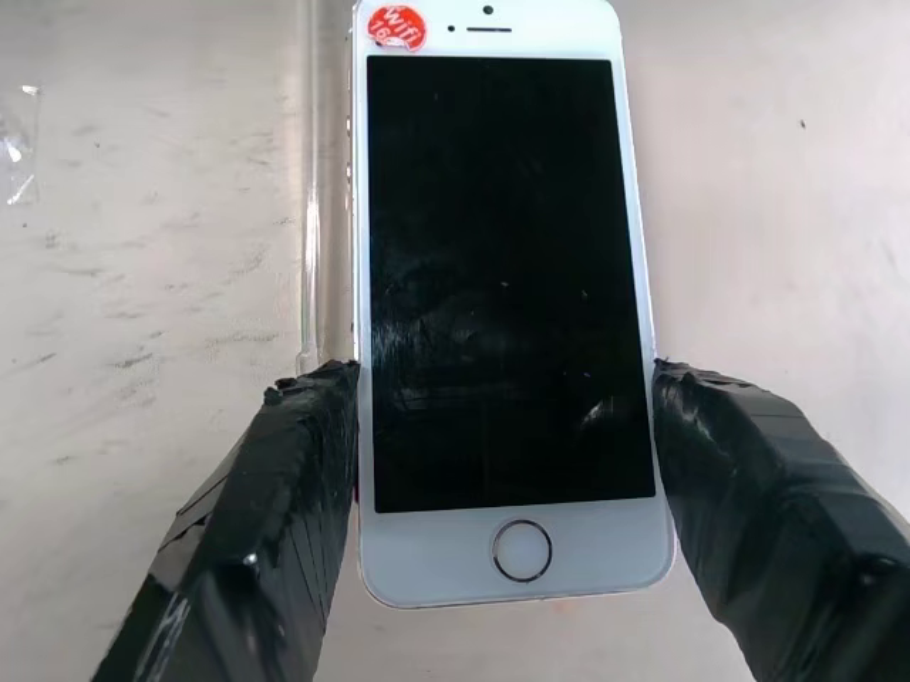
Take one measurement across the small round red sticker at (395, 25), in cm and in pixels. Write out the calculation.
Physical size ≈ 1.1 cm
Edge pixels: (369, 21), (425, 30)
Size in the image = √((425 - 369)² + (30 - 21)²) = 57 px
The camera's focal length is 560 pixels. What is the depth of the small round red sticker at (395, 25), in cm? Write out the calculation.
Depth = focal length × physical size / size in the image = 560 × 1.1 / 57 = 10.8 cm
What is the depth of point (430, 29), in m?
0.109
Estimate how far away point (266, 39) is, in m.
0.115
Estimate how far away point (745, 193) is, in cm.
12.3
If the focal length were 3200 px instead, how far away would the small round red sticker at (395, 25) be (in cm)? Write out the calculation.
Depth = focal length × physical size / size in the image = 3200 × 1.1 / 57 = 61.8 cm
